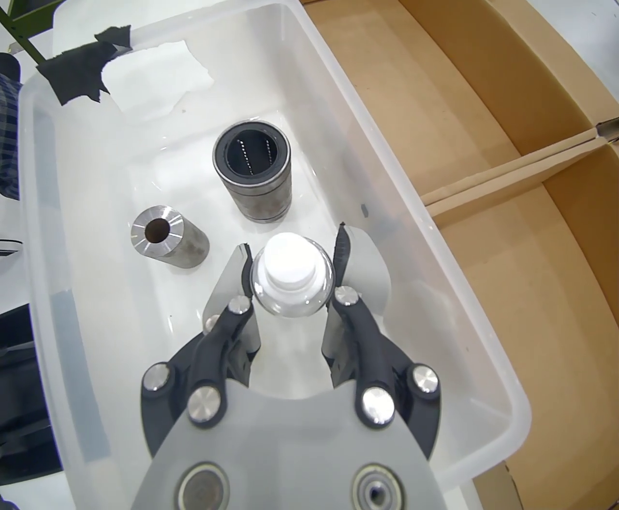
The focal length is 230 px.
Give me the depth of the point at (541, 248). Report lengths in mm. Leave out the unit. 200
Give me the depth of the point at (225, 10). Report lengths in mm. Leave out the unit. 146
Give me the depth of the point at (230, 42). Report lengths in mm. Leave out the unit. 164
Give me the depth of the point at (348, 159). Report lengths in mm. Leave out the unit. 151
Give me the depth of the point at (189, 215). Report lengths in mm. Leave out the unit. 214
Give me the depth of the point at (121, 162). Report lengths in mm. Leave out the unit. 223
